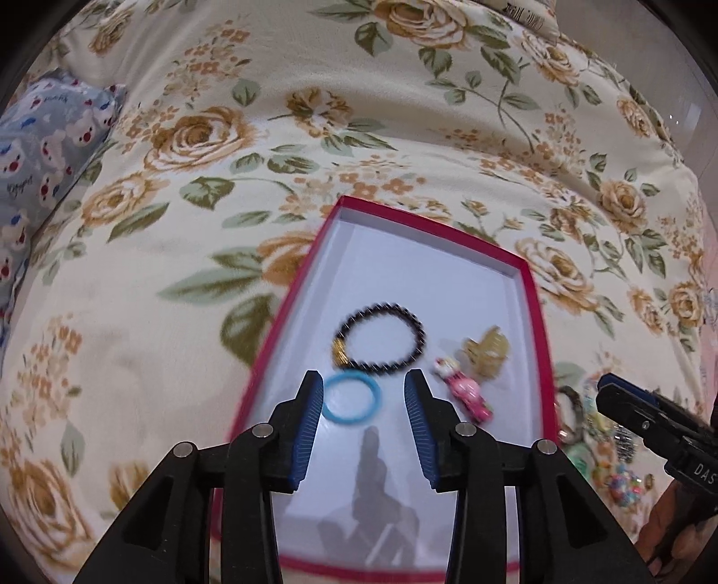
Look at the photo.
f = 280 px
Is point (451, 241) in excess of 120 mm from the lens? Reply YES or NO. YES
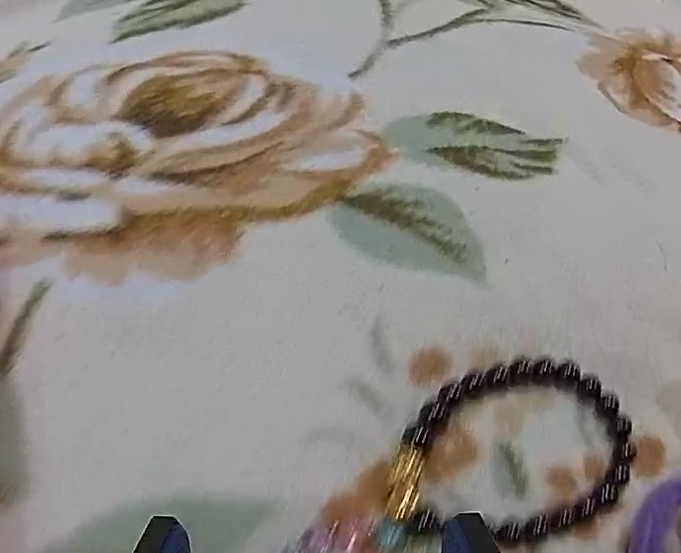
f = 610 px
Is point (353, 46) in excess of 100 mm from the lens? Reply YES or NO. YES
